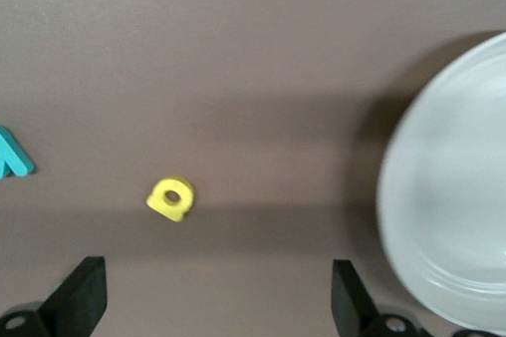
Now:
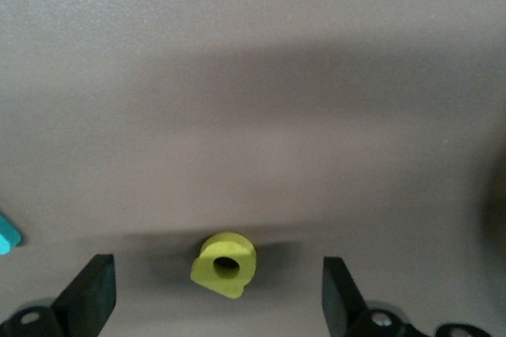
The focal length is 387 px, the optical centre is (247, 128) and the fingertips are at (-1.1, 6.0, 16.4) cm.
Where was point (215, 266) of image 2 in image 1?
[164, 196]
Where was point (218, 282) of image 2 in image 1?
[165, 208]
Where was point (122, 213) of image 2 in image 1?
[105, 155]
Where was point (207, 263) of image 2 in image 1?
[159, 193]
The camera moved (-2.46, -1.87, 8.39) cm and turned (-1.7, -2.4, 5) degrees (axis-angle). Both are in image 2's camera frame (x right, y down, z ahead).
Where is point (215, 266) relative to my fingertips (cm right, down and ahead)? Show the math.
Same point in image 1: (164, 196)
Lens distortion: small
With the camera's turn undone = (164, 196) rotated by (1.7, 2.4, -5) degrees = (187, 190)
Disparity in y = 190 - 266 = -76 px
Pixels from centre = 190 - 128 = 62 px
Depth = (focal length · move down - pixels from centre · move ahead) / disparity = (387 · (-1.87) - 62 · 8.39) / (-76) = (-723.69 - 520.18) / (-76) = -1243.87 / (-76) = 16.4 cm
Right of the camera = (x - centre x) · depth / focal length = (215 - 247) · 16.4 / 387 = -1.4 cm
Down from the camera = (y - centre y) · depth / focal length = (266 - 128) · 16.4 / 387 = 5.8 cm
Offset = (right, down, depth) - fingertips = (-1.4, 5.8, 16.4) - (-1.1, 6.0, 16.4) = (-0.3, -0.2, 0.0) cm
Between the fingers? yes
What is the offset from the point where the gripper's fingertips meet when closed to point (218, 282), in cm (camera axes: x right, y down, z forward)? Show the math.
Same point in image 1: (165, 208)
Lens distortion: small
With the camera's turn undone = (165, 208) rotated by (1.7, 2.4, -5) degrees = (189, 202)
Disparity in y = 202 - 282 = -80 px
Pixels from centre = 202 - 128 = 74 px
Depth = (focal length · move down - pixels from centre · move ahead) / disparity = (387 · (-1.87) - 74 · 8.39) / (-80) = (-723.69 - 620.86) / (-80) = -1344.55 / (-80) = 16.8 cm
Right of the camera = (x - centre x) · depth / focal length = (218 - 247) · 16.8 / 387 = -1.3 cm
Down from the camera = (y - centre y) · depth / focal length = (282 - 128) · 16.8 / 387 = 6.7 cm
Offset = (right, down, depth) - fingertips = (-1.3, 6.7, 16.8) - (-1.1, 6.0, 16.4) = (-0.2, 0.7, 0.4) cm
Between the fingers? yes
